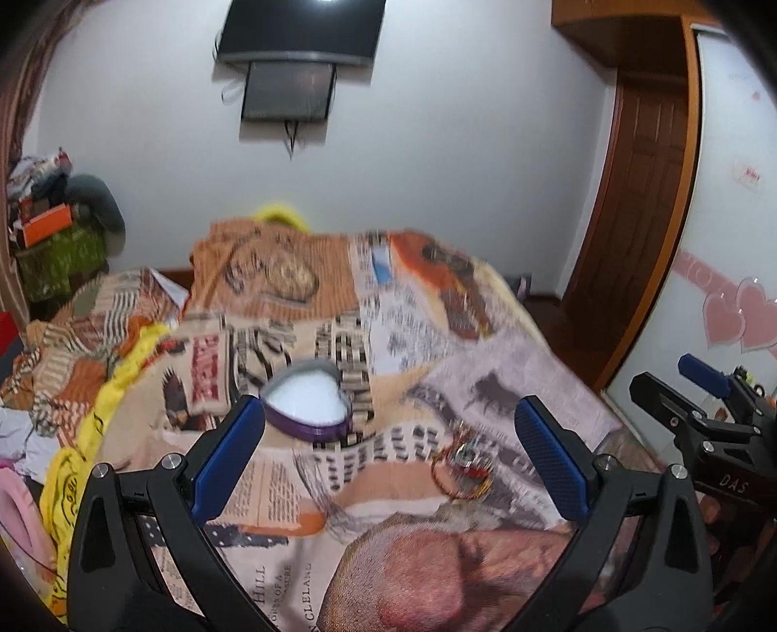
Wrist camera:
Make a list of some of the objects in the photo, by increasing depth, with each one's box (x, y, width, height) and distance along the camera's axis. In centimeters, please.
1. patterned blanket: [98, 220, 554, 412], 17.1 cm
2. beaded bracelet: [431, 442, 61, 58], 24.3 cm
3. purple heart-shaped box: [259, 359, 93, 84], 27.6 cm
4. yellow fabric strip: [252, 203, 58, 30], 132.6 cm

